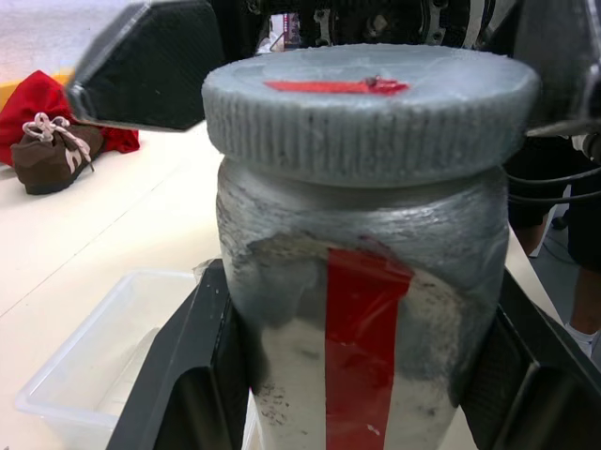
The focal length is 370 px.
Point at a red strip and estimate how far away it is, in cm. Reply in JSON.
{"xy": [368, 285], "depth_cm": 5.5}
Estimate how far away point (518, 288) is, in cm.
6.9
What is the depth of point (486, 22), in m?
0.101
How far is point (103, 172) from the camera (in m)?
0.552
